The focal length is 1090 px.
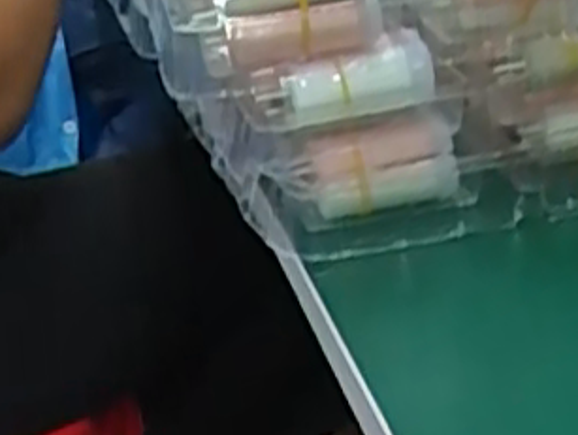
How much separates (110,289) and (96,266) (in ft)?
0.10

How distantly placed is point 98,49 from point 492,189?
83.3 centimetres

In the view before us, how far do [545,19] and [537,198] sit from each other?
76mm

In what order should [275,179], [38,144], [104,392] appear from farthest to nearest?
[38,144] → [104,392] → [275,179]

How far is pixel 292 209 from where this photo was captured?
0.45m

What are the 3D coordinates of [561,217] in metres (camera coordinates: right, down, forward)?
(0.118, 0.000, 0.468)

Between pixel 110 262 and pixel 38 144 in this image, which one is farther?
pixel 38 144

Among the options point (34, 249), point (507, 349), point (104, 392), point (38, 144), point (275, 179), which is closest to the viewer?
point (275, 179)

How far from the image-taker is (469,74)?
460 millimetres

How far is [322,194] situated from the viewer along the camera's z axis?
17.92 inches

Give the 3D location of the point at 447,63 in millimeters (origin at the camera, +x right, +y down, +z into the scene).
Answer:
(66, -65, 458)

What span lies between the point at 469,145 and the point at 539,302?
79 millimetres

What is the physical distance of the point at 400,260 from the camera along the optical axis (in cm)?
45.2

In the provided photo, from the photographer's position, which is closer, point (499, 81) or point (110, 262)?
point (499, 81)

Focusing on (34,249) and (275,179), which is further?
(34,249)

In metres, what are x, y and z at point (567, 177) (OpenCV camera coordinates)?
(0.123, -0.017, 0.479)

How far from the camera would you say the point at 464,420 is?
0.54 meters

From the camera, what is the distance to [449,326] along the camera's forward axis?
0.49 meters

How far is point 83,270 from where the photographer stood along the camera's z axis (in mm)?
677

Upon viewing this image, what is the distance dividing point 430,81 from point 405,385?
0.15m

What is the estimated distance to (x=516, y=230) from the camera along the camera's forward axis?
462mm

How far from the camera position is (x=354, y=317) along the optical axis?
476 millimetres

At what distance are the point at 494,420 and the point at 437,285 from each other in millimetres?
104
